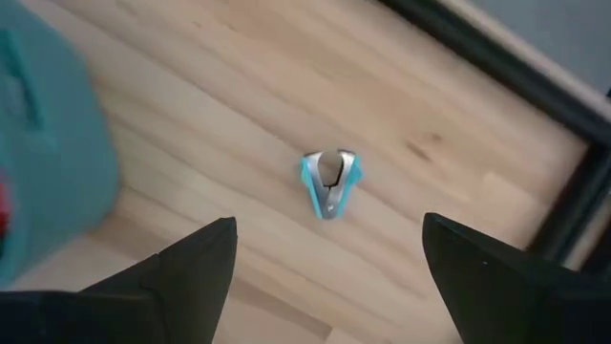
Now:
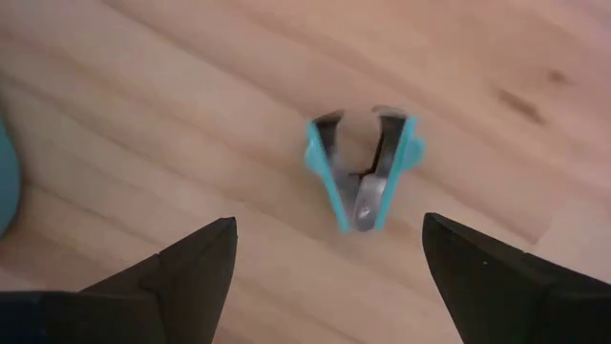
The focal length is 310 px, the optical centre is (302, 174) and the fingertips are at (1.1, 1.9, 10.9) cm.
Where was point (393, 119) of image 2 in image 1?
[348, 157]
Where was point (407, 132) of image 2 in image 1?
[355, 163]
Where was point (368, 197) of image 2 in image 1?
[333, 199]
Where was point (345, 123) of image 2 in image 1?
[322, 157]
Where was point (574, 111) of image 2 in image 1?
[445, 156]
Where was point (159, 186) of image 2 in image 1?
[202, 187]
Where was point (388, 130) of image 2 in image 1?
[345, 162]
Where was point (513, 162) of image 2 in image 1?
[413, 182]
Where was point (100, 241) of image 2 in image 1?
[162, 222]
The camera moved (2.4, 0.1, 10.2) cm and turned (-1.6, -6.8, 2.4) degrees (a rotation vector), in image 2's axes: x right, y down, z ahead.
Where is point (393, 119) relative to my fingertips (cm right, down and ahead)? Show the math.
In image 1: (348, 157)
Lens distortion: small
With the camera's turn undone = (348, 157) rotated by (1.6, 6.8, -2.4) degrees = (386, 145)
Parallax in y = 145 - 119 = 26 px
Pixels from centre = 145 - 174 = -29 px
Depth = (focal length × move down - pixels from centre × move ahead) / parallax = (310 × 0.1 - (-29) × 10.2) / 26 = (31 - (-295.8)) / 26 = 326.8 / 26 = 12.6 cm
Right of the camera = (x - centre x) × depth / focal length = (393 - 302) × 12.6 / 310 = 3.7 cm
Down from the camera = (y - centre y) × depth / focal length = (119 - 174) × 12.6 / 310 = -2.2 cm
From the fingertips = (right, down, depth) - fingertips = (3.7, -2.2, 12.6) - (1.1, 1.9, 10.9) = (2.6, -4.1, 1.7) cm
Would closing now pinch that exact spot? no
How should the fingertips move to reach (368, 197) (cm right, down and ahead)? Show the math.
In image 1: (333, 199)
Lens distortion: small
With the camera's turn undone = (333, 199) rotated by (1.6, 6.8, -2.4) degrees = (372, 189)
Parallax in y = 189 - 197 = -8 px, too small to triangulate
Depth ≈ 13.5 cm
Right of the camera = (x - centre x) × depth / focal length = (368 - 302) × 13.5 / 310 = 2.9 cm
Down from the camera = (y - centre y) × depth / focal length = (197 - 174) × 13.5 / 310 = 1.0 cm
From the fingertips = (right, down, depth) - fingertips = (2.9, 1.0, 13.5) - (1.1, 1.9, 10.9) = (1.8, -0.9, 2.6) cm
Would closing now pinch that exact spot? no
